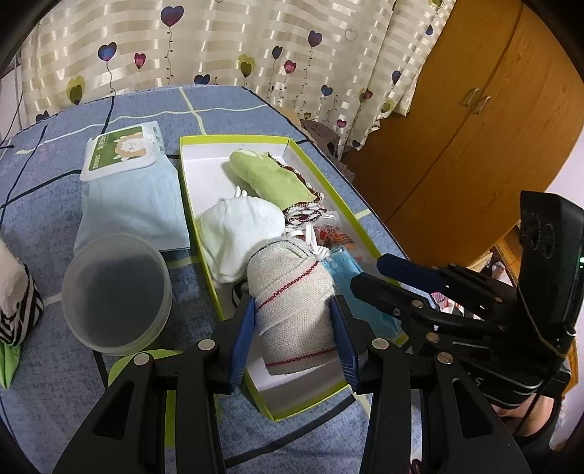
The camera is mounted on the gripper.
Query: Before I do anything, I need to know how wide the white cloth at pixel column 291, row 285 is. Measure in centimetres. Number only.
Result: 4.0
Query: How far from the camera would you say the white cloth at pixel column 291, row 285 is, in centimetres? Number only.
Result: 10.9
